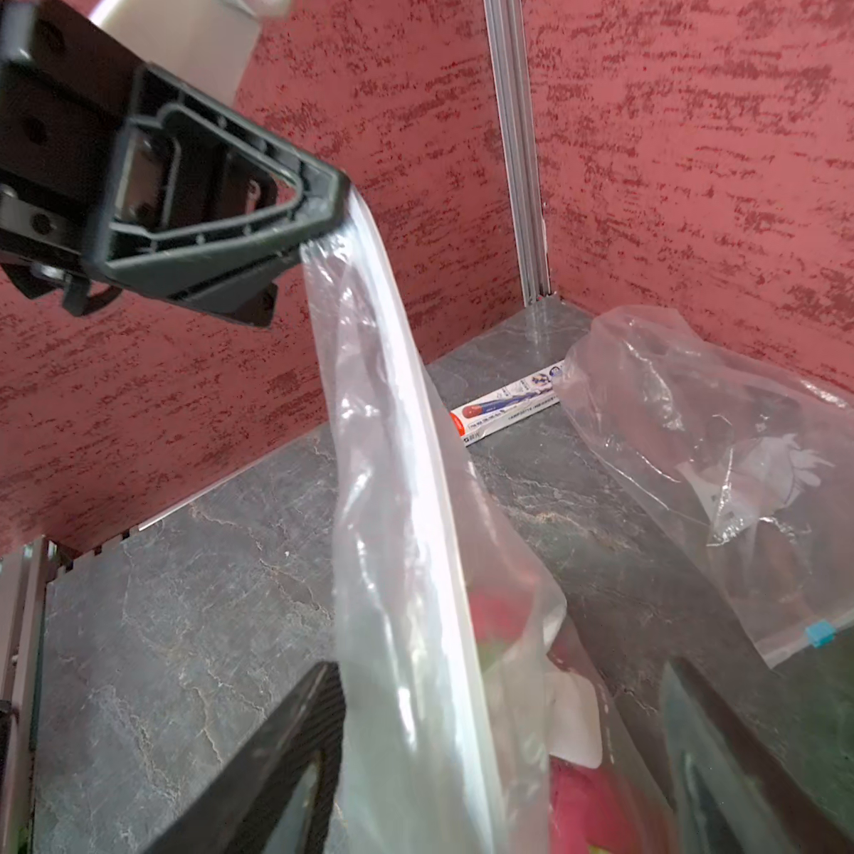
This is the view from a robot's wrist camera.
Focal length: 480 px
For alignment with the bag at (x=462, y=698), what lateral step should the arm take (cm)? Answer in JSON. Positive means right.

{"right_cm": -0.8}

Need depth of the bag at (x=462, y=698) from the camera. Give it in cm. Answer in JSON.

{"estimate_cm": 9.3}

